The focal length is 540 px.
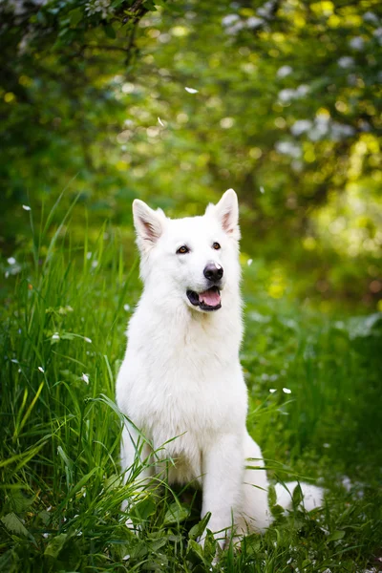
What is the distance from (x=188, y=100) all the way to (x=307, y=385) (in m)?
3.84

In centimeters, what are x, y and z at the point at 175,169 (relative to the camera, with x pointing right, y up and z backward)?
(-23, 170, -787)

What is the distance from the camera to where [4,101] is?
5719mm

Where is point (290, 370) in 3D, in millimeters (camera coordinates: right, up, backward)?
(882, -738, -4777)

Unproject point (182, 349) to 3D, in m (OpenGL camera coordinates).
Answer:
(-0.04, -0.32, -2.76)

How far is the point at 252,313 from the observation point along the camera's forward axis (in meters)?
6.55

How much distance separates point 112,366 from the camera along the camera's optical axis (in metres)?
3.46

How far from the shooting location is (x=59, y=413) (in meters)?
3.01

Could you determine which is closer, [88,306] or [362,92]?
[88,306]

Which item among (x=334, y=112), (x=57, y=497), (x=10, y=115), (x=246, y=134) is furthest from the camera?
(x=246, y=134)

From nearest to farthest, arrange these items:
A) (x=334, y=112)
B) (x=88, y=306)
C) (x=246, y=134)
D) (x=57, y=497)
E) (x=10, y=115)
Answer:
1. (x=57, y=497)
2. (x=88, y=306)
3. (x=10, y=115)
4. (x=334, y=112)
5. (x=246, y=134)

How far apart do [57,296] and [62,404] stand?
32.8 inches

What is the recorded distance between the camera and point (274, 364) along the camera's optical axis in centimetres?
498

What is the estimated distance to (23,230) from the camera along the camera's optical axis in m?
5.55

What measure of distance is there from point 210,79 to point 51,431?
451 cm

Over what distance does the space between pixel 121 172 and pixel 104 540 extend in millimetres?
4907

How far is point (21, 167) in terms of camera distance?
6.35 m

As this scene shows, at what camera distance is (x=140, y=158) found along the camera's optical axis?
688 centimetres

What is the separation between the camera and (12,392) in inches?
125

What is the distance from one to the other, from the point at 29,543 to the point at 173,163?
608cm

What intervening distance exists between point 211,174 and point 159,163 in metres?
3.84

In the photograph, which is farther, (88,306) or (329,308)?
(329,308)

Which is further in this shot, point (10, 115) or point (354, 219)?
point (354, 219)
